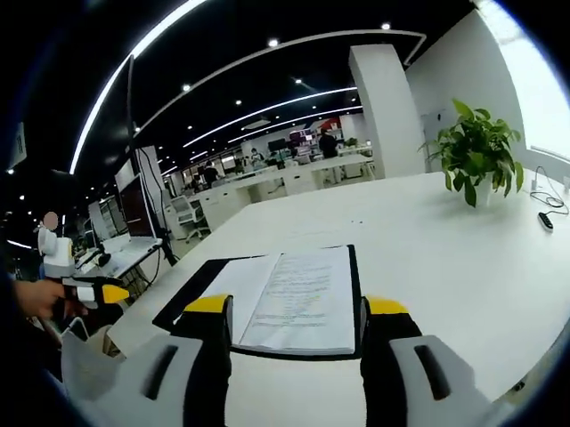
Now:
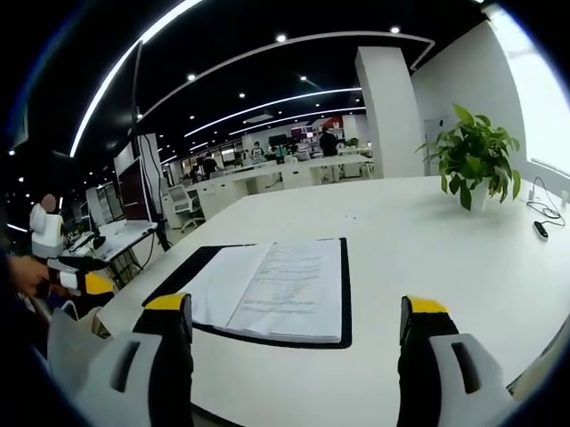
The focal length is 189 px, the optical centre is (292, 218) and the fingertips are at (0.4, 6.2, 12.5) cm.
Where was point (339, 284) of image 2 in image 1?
[350, 293]
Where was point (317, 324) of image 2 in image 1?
[330, 336]
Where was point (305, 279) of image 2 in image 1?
[316, 291]
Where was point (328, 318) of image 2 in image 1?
[341, 329]
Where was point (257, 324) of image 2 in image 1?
[270, 339]
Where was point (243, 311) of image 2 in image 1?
[255, 327]
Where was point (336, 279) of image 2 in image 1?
[346, 289]
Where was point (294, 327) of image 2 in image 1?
[307, 341]
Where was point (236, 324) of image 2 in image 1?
[249, 340]
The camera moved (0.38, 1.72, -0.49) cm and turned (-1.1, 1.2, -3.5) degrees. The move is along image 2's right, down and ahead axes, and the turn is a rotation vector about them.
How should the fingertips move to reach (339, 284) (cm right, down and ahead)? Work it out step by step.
In image 1: (350, 293)
Lens distortion: small
Without the rotation = (350, 293) rotated by (1.1, -1.2, 3.5) degrees = (341, 292)
Shift in y = 292 - 284 = 8 px, too small to triangulate
Estimated depth ~ 31.9 cm
Right of the camera ~ 8.5 cm
Down from the camera ~ 11.9 cm
From the fingertips = (right, down, depth) - fingertips = (8.5, 11.9, 31.9) - (0.4, 6.2, 12.5) = (8.1, 5.7, 19.4) cm
Between the fingers? no
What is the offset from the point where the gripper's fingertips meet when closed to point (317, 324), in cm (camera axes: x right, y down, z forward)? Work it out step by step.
In image 1: (330, 336)
Lens distortion: too large to triangulate
Estimated depth ~ 24.2 cm
Right of the camera ~ 3.6 cm
Down from the camera ~ 15.5 cm
From the fingertips = (right, down, depth) - fingertips = (3.6, 15.5, 24.2) - (0.4, 6.2, 12.5) = (3.2, 9.3, 11.7) cm
Between the fingers? no
